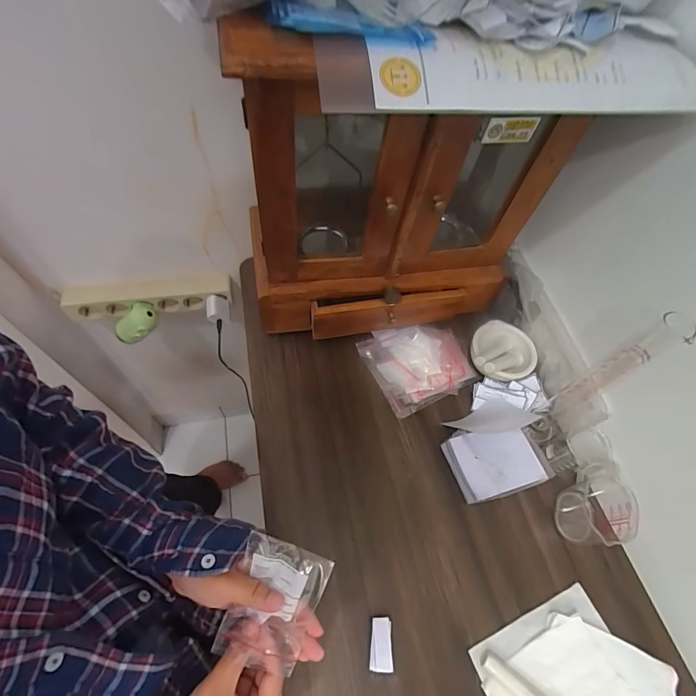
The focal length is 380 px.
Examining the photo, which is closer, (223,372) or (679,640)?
(679,640)

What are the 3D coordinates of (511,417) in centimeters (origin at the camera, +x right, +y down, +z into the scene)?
(23.2, 9.9, 54.4)

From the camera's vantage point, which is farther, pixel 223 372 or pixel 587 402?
pixel 223 372

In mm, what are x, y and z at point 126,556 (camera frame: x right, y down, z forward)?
(-185, 173, 309)

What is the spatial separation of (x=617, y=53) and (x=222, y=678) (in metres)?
0.586

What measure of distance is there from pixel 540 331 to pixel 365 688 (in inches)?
20.30

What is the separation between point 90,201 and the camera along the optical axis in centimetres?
60.6

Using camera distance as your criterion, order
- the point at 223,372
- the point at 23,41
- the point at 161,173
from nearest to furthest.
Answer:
the point at 23,41 → the point at 161,173 → the point at 223,372

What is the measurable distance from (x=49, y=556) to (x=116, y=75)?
1.650 ft

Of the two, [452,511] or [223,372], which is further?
[223,372]

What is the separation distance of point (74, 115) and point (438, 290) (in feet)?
1.822

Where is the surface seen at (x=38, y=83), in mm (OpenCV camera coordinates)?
(-383, -326, 458)

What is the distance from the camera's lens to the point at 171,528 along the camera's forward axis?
1.035ft

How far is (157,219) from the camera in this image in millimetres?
640

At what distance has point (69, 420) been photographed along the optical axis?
0.341 meters

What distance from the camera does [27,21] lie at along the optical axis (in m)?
0.394

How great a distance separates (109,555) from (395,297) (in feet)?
1.453

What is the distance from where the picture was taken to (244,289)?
0.650 metres

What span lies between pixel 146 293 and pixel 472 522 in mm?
663

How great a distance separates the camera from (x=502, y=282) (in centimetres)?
59.1

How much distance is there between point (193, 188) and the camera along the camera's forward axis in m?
0.593

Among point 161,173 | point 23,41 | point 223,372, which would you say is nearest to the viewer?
point 23,41

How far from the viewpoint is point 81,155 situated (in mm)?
550
